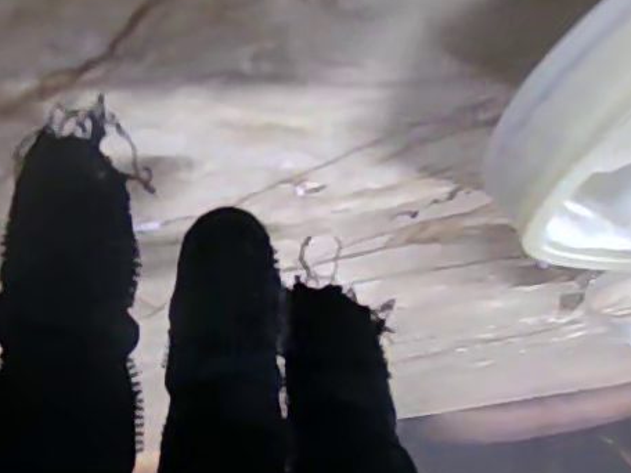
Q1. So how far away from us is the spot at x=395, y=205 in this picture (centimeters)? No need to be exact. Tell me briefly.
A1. The spot at x=395, y=205 appears at a camera distance of 18cm.

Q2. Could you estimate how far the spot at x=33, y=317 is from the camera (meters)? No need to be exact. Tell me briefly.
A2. The distance from the camera to the spot at x=33, y=317 is 0.09m.

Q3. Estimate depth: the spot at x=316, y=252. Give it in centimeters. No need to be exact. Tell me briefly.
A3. Measured from the camera, the spot at x=316, y=252 is 20cm away.

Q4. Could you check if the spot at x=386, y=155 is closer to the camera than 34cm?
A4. yes

